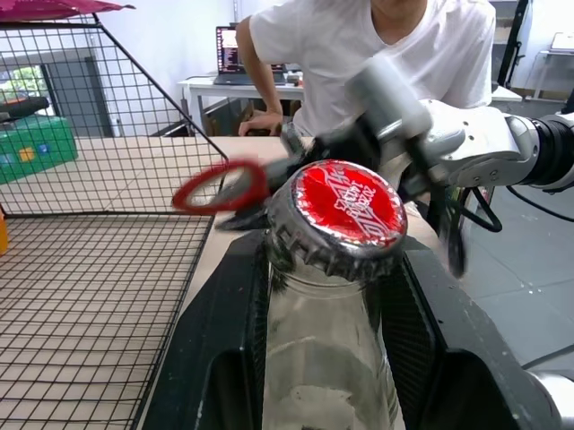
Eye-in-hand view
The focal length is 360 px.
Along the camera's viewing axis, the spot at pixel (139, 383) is 23.1 cm out.
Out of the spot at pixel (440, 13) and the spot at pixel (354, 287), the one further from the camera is the spot at pixel (440, 13).
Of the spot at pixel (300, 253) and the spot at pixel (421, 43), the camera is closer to the spot at pixel (300, 253).
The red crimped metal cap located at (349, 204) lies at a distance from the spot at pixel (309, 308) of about 2.6 cm.
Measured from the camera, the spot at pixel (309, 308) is 8.2 cm away.
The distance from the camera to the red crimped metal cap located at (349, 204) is 7.2 cm.
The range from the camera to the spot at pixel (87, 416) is 21.3 cm.
